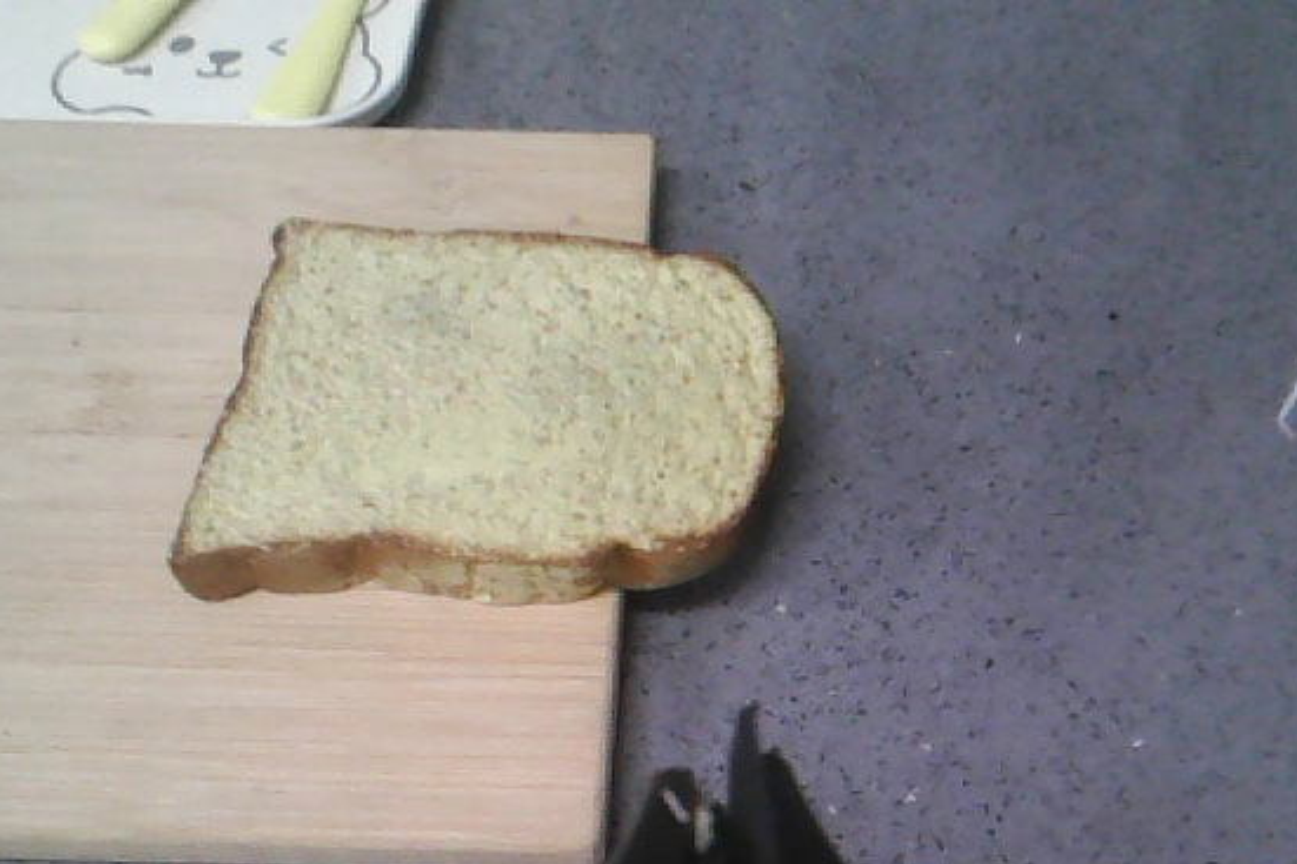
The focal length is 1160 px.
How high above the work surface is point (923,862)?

~0.000 m

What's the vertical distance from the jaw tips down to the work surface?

~0.147 m

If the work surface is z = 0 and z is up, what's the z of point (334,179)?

~0.017 m

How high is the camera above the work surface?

~0.261 m

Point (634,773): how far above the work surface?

~0.000 m

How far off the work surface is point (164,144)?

~0.018 m

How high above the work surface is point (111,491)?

~0.015 m

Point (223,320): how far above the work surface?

~0.016 m

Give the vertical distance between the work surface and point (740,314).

~0.033 m

